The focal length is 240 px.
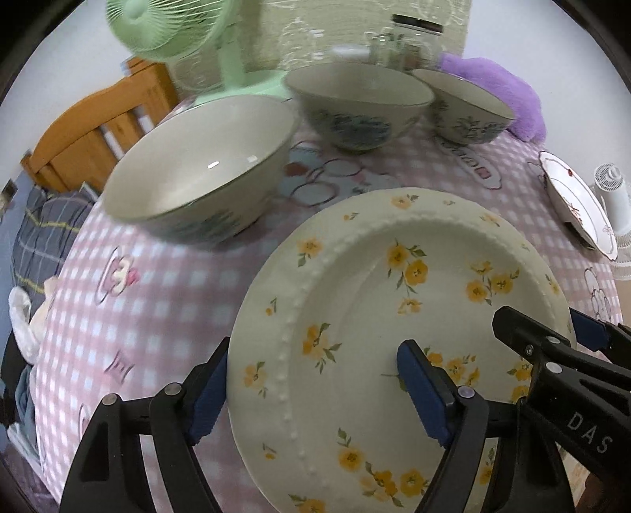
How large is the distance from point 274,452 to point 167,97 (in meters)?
0.574

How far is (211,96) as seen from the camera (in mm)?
261

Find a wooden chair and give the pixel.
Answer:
(98,126)

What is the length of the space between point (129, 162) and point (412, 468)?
0.829 ft

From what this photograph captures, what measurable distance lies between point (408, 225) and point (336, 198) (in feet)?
0.230

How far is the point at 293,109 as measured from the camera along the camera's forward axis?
11.6cm

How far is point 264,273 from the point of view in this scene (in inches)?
4.40

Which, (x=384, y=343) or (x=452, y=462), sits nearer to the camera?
(x=452, y=462)

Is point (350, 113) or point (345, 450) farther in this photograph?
point (350, 113)

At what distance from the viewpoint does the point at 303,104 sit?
147 mm

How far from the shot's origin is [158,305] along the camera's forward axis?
14.1 cm

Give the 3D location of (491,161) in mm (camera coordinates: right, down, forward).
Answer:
(205, -134, 209)

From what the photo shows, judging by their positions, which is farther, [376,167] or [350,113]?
[376,167]

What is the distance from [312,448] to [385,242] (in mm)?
106

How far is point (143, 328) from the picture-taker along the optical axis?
133 millimetres

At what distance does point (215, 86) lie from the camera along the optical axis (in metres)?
0.280

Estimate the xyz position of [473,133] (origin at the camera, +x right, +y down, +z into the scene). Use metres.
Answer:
(0.154, -0.141, 0.173)

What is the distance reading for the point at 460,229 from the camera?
0.124m
